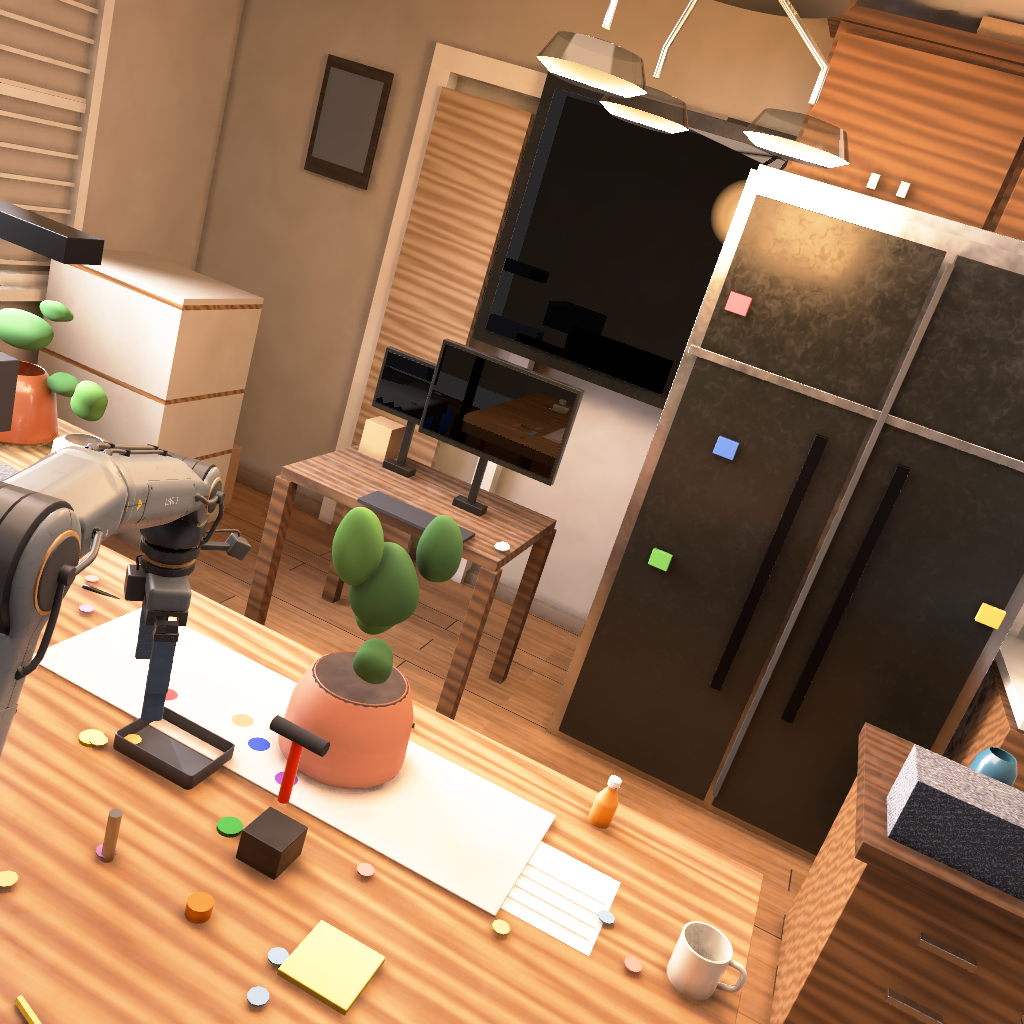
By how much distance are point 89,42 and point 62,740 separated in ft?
10.678

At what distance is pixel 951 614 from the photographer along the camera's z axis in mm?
2978

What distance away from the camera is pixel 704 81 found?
12.682 ft

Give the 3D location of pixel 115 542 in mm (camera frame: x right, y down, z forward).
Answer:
(-1703, 131, 4012)

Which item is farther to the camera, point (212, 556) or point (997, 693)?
point (212, 556)

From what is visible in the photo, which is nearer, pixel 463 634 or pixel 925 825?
pixel 925 825

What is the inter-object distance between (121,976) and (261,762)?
1.727ft

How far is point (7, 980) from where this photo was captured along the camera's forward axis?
1248mm

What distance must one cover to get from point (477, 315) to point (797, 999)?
10.228ft

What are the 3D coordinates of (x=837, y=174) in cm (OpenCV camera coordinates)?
(111.4, -115.5, 319.6)

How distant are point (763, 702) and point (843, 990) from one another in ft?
3.476

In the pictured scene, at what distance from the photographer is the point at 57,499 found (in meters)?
0.703

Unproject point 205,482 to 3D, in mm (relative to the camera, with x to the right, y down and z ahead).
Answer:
(-358, -34, 1092)

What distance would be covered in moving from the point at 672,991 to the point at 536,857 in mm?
342

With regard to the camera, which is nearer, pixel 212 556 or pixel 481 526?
pixel 481 526

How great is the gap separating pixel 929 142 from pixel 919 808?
2.146 m

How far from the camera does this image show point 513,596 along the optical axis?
4.626 m

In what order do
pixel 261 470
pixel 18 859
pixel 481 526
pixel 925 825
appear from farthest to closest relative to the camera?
pixel 261 470 → pixel 481 526 → pixel 925 825 → pixel 18 859

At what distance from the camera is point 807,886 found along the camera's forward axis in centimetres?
286.9

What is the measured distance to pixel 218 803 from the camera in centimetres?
167.3

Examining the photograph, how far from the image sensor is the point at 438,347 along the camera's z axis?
4.377 metres

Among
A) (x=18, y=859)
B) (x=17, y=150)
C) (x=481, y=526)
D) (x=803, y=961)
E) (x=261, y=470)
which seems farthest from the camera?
(x=261, y=470)

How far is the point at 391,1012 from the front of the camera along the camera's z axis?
1379mm
